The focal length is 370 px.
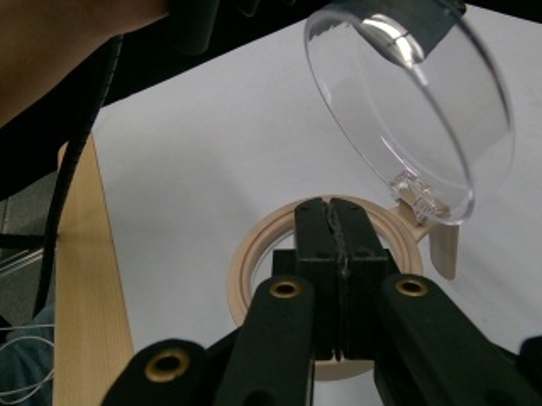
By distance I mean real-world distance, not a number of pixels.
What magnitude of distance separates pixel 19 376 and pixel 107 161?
225mm

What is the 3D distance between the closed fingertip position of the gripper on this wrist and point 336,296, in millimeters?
36

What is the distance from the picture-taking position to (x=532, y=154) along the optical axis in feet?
0.89

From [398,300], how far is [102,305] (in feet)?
0.92

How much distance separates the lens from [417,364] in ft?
0.18

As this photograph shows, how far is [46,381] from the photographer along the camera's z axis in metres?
0.35

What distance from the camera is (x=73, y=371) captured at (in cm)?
25.9

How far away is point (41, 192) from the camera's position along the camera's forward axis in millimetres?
1763

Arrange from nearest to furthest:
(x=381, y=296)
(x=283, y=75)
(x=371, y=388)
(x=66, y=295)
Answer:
(x=381, y=296), (x=371, y=388), (x=66, y=295), (x=283, y=75)

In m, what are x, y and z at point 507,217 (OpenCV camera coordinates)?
(0.163, 0.010, 0.242)

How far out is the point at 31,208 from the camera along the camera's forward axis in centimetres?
169.1

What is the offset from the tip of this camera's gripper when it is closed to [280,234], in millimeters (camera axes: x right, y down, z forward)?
(-12, 8, 62)

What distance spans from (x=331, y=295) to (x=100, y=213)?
0.34m

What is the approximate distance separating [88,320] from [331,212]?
250mm

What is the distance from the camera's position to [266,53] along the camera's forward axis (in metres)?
0.51

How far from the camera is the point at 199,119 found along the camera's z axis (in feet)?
1.43

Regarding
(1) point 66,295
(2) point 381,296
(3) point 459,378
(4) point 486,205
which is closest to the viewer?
(3) point 459,378

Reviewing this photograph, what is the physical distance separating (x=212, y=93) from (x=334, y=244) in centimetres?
42.2

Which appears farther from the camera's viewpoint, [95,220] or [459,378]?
[95,220]

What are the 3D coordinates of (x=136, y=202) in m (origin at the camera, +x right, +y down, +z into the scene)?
(-0.128, -0.001, 0.363)

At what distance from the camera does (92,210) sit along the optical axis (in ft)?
1.23

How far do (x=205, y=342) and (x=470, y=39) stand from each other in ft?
0.72

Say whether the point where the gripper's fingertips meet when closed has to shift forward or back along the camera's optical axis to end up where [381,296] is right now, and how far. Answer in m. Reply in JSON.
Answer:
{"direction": "back", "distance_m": 0.043}

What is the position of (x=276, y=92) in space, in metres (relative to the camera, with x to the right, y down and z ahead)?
(0.008, -0.131, 0.434)

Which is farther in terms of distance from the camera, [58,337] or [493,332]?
[58,337]

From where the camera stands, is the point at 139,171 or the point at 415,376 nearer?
the point at 415,376

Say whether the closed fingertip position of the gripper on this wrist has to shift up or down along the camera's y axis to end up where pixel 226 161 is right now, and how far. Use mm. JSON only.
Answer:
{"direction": "up", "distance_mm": 48}
